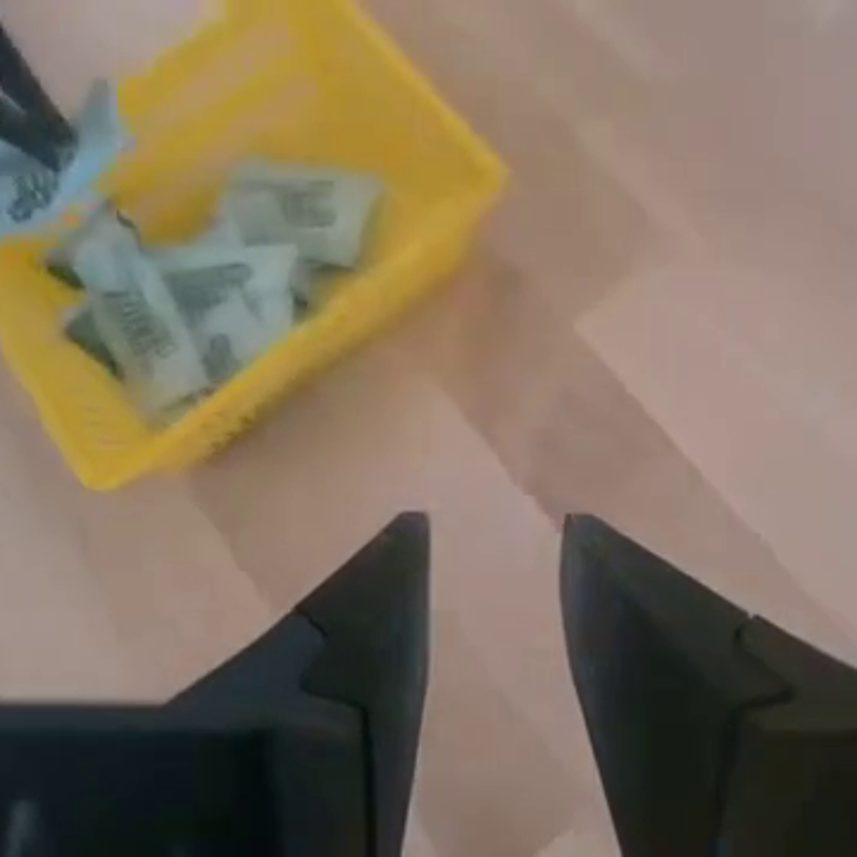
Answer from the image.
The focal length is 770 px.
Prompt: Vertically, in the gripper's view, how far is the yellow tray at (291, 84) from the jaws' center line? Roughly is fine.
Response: Up: 7 cm.

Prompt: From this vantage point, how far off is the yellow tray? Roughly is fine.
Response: 28 cm.

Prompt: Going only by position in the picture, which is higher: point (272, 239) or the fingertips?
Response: Point (272, 239).

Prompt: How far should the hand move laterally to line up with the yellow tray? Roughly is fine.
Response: Left: 6 cm.

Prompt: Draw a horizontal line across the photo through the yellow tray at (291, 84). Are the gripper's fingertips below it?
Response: Yes.

